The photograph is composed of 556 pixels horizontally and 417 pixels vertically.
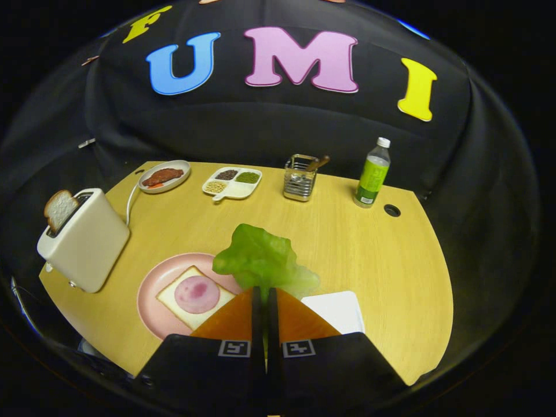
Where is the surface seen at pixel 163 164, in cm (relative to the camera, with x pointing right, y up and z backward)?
(-47.8, 21.7, -67.4)

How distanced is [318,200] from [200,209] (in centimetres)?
32.6

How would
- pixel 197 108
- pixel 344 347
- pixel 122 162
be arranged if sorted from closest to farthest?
1. pixel 344 347
2. pixel 197 108
3. pixel 122 162

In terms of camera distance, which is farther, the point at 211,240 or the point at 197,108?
the point at 197,108

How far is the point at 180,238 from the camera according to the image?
393 mm

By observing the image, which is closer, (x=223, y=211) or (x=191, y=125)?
(x=223, y=211)

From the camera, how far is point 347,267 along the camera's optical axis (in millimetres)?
348

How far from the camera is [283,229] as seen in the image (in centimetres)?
43.2

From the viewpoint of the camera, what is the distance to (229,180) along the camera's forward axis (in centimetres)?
57.5

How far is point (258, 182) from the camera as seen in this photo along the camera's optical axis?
580 mm

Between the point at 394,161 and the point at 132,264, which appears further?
the point at 394,161

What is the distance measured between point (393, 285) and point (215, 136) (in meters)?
0.789

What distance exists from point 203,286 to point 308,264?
20.4 centimetres

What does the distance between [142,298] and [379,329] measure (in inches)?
16.54

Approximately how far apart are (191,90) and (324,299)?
83.7 centimetres

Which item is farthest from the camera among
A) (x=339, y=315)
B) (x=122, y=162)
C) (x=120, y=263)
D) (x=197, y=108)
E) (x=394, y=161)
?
(x=122, y=162)

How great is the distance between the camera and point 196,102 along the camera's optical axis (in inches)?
22.25

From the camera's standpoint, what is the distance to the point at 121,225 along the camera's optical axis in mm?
334

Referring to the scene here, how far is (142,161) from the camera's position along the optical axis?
0.790 metres

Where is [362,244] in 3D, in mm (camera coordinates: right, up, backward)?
(195, -93, -398)

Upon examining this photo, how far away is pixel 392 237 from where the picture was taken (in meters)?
0.415

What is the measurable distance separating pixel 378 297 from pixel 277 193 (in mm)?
408

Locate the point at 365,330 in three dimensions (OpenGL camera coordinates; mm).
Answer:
(154, -236, -232)
